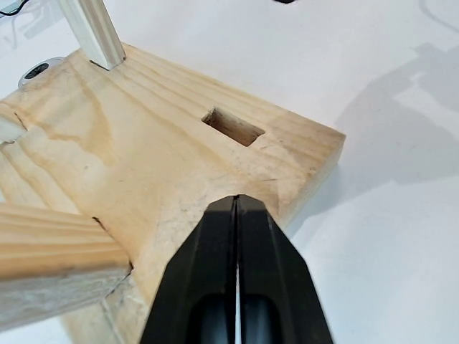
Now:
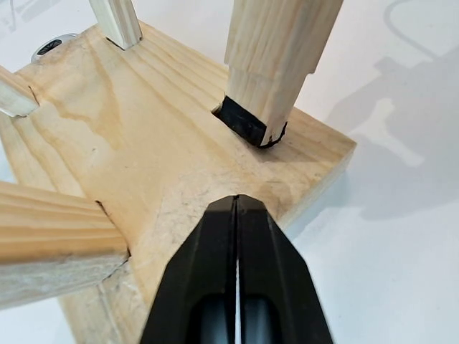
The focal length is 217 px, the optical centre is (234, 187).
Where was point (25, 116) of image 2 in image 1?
[13, 142]
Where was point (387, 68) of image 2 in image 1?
[372, 86]
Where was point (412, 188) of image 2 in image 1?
[394, 215]
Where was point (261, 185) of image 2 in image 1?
moved
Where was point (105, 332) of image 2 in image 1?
out of view
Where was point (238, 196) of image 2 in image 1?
on the gripper
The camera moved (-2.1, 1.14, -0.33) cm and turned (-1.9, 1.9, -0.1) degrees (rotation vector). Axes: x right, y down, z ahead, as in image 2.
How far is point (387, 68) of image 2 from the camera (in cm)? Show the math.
In image 1: (372, 86)
Lens distortion: small
Corrected for the turn = (372, 86) rotated by (1.9, -1.9, 0.1) degrees = (364, 80)
Shift in x = 364 − 387 = -23 px
Pixels from centre = 364 − 234 = 130 px
Depth = (focal length × move right − pixels from centre × move ahead) / shift = (217 × (-2.1) − 130 × (-0.33)) / (-23) = (-455.7 − (-42.9)) / (-23) = -412.8 / (-23) = 17.9 cm
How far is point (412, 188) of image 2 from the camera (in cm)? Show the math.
In image 1: (394, 215)
Lens distortion: small
Corrected for the turn = (394, 215) rotated by (1.9, -1.9, 0.1) degrees = (383, 207)
Shift in x = 383 − 412 = -29 px
Pixels from centre = 383 − 234 = 149 px
Depth = (focal length × move right − pixels from centre × move ahead) / shift = (217 × (-2.1) − 149 × (-0.33)) / (-29) = (-455.7 − (-49.17)) / (-29) = -406.53 / (-29) = 14.0 cm
